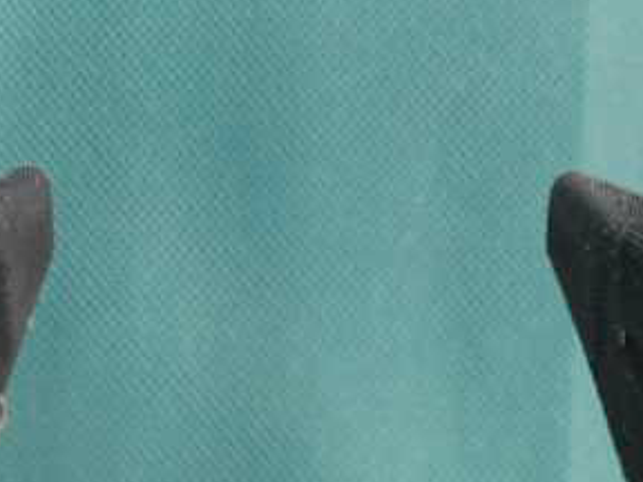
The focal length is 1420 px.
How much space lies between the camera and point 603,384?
0.150 meters

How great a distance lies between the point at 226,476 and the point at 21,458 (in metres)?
0.033

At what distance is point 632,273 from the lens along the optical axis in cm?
13.6

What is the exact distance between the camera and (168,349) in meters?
0.229

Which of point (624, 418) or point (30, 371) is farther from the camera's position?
point (30, 371)

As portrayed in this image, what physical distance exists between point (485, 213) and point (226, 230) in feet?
0.140

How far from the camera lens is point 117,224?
227mm

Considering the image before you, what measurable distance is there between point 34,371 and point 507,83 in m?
0.090

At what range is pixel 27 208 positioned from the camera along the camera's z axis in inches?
6.17

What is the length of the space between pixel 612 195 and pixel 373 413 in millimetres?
93

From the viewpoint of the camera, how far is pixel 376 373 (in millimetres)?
233

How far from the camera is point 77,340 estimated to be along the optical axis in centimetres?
22.7

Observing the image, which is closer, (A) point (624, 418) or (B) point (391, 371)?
(A) point (624, 418)

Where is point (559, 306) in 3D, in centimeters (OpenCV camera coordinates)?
(3.9, 1.1, 23.7)

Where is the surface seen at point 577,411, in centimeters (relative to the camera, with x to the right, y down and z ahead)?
(4.2, 2.8, 23.8)

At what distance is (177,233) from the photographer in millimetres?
228

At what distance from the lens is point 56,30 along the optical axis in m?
0.224

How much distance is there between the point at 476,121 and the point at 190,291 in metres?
0.054

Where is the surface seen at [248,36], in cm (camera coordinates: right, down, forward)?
(-1.2, -3.3, 22.8)

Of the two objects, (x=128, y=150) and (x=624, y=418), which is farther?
(x=128, y=150)

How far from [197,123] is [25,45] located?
3.0 cm
